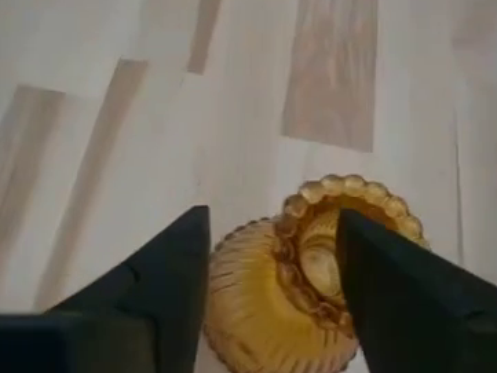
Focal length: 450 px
From the end effector fingertips to the brass holder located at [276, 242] it is 6 millimetres.
